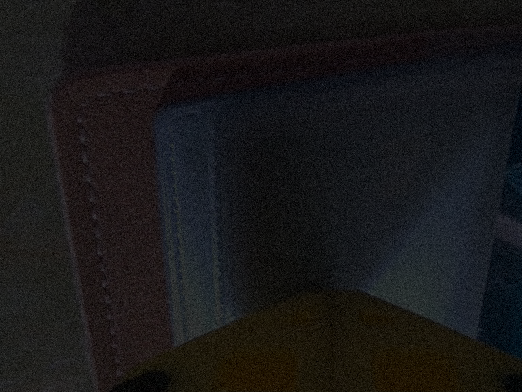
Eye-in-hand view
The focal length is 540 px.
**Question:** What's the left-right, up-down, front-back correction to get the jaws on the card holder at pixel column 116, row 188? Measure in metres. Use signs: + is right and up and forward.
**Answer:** [-0.03, 0.03, -0.01]

